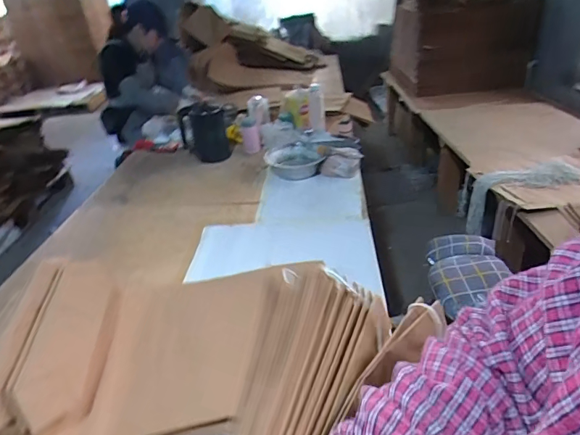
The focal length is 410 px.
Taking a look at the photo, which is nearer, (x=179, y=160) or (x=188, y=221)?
(x=188, y=221)

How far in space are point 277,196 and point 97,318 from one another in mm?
750

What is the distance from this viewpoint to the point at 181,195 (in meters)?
1.403

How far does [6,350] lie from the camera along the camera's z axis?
694mm

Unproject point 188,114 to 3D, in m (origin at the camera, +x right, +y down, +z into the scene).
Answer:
(-0.432, -0.438, 1.733)

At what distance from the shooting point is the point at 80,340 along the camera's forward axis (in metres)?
0.744

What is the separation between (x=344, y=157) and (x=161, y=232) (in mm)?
703

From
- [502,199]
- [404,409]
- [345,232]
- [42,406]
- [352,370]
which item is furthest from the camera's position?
[502,199]

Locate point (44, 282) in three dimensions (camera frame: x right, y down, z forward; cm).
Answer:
(-48.4, 12.8, 80.6)

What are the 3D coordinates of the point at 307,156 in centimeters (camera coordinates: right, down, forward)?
(7.0, -24.2, 161.5)

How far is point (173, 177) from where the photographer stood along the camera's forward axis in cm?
150.4

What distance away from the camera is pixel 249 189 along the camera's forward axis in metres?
1.492

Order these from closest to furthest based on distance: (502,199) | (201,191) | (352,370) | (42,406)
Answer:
(352,370) < (42,406) < (201,191) < (502,199)

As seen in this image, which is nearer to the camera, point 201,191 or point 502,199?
point 201,191

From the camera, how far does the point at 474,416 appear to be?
277 mm

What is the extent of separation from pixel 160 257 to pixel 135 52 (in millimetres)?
1385

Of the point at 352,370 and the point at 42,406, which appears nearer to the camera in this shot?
the point at 352,370

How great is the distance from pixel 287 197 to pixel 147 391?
0.764 m

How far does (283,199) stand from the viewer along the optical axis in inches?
54.94

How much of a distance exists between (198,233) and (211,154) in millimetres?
554

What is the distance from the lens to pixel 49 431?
0.639 m

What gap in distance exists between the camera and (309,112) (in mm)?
1771

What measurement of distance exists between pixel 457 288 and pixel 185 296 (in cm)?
80.9
